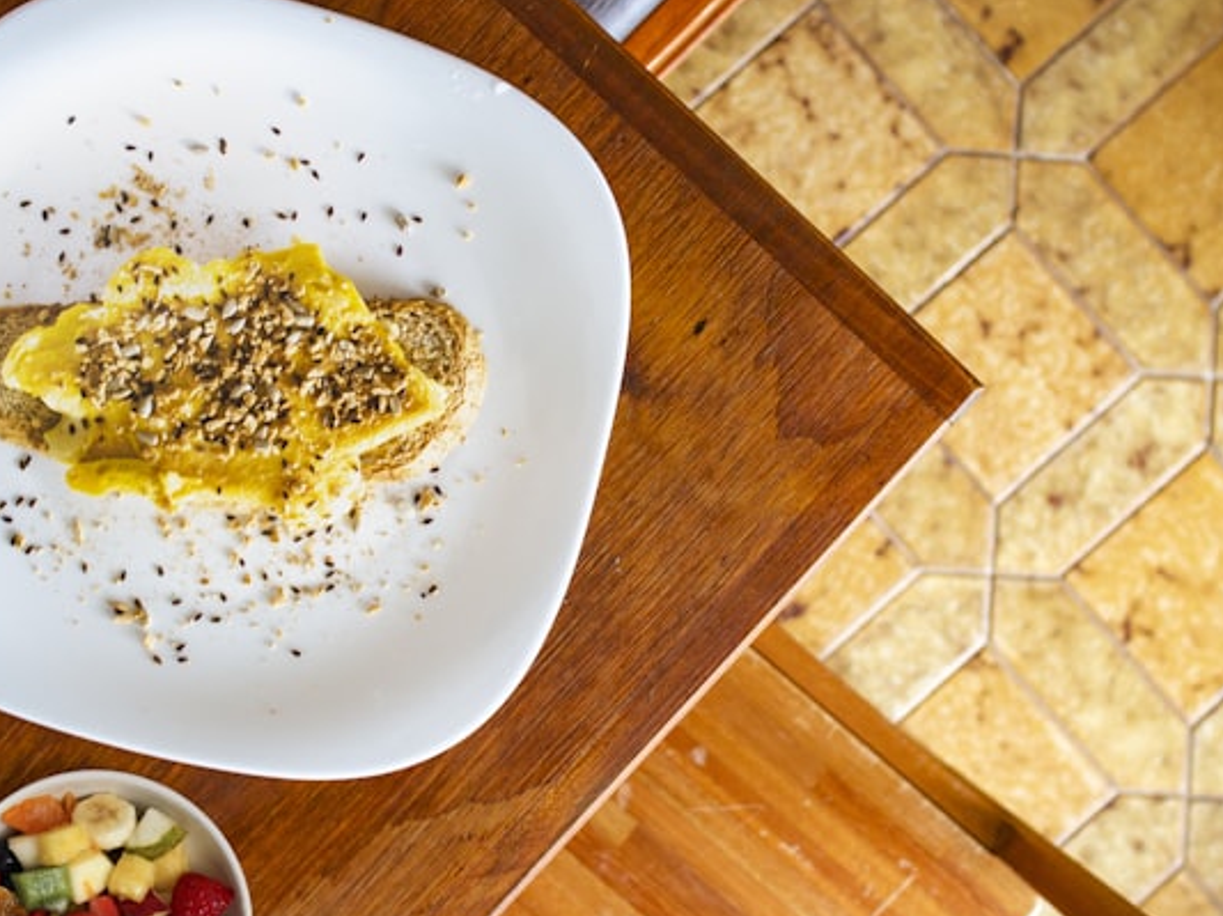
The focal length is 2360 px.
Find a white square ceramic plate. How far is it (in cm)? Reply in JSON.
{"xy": [221, 187], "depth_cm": 81.5}
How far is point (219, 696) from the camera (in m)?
0.81
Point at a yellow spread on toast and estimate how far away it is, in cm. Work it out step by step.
Location: (223, 382)
Edges: (3, 373), (439, 391)
Size in pixels = √((439 − 3)² + (391 − 373)²) = 436 px
True size ≈ 14.8 cm
Depth = focal length × true size / size in pixels = 2360 × 14.8 / 436 = 80.1 cm
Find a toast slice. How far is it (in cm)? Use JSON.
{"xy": [382, 464], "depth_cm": 81.4}
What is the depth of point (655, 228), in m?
0.81
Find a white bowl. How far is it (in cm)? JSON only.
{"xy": [200, 859], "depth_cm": 81.4}
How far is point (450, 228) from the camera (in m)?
0.81
